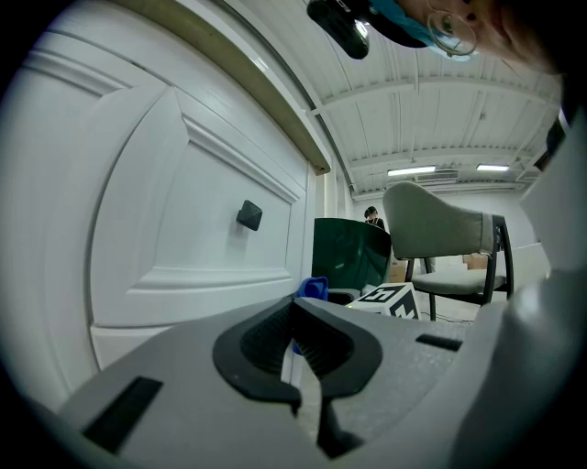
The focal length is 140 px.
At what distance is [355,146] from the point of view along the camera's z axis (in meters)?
2.679

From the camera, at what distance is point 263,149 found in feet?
0.651

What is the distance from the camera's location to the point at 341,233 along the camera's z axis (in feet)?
2.041

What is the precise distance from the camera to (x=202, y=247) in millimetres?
125

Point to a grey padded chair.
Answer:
[441,233]

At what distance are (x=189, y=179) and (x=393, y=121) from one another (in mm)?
3326

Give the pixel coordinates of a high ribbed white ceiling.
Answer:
(459, 110)

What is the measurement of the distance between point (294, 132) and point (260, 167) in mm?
144

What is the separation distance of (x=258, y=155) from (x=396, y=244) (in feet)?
2.023

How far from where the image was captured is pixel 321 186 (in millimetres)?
2559

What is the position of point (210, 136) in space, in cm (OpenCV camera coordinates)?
(-9.3, -10.7, 12.1)

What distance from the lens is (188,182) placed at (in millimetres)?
112

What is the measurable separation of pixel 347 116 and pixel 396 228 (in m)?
2.626

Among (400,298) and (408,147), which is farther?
(408,147)

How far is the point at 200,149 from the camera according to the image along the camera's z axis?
0.388ft

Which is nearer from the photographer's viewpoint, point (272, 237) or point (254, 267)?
point (254, 267)

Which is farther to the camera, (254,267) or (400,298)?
(254,267)

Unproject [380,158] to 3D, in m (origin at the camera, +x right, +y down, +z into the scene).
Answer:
(2.106, -1.793, 2.841)

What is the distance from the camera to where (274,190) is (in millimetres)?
223
